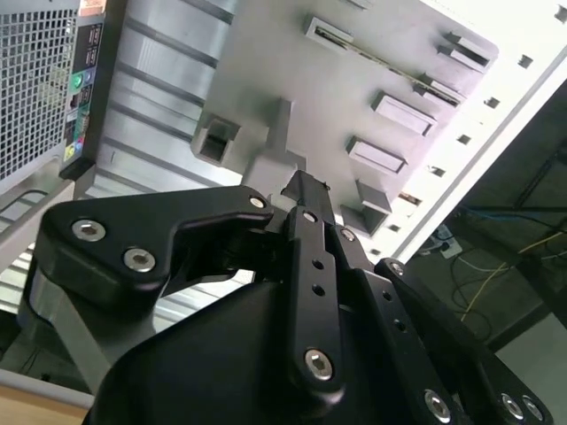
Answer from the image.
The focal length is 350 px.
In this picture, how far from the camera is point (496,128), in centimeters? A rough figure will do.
34 centimeters
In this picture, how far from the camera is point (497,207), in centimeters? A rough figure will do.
128 centimeters
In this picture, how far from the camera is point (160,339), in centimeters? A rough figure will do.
6 centimeters
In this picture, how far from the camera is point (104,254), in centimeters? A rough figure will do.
7 centimeters
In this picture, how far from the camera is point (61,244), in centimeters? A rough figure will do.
7 centimeters
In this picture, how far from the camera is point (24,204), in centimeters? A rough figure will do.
28 centimeters
